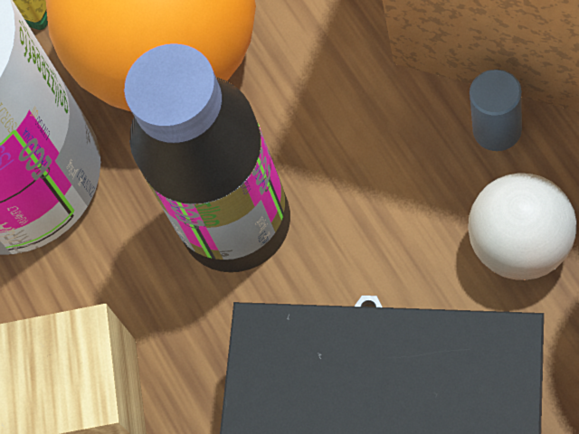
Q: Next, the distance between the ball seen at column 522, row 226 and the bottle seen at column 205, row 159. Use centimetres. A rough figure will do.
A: 12 cm
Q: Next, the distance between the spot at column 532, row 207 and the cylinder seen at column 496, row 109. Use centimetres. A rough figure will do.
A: 4 cm
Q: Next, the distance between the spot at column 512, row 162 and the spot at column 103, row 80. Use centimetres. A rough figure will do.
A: 16 cm
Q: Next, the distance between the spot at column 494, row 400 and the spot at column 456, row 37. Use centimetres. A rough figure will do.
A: 15 cm
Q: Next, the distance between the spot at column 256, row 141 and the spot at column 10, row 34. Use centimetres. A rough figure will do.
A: 9 cm
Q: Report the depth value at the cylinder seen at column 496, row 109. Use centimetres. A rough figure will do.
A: 57 cm
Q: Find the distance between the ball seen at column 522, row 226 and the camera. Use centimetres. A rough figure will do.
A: 54 cm
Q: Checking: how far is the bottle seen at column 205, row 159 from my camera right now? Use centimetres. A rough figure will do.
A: 51 cm
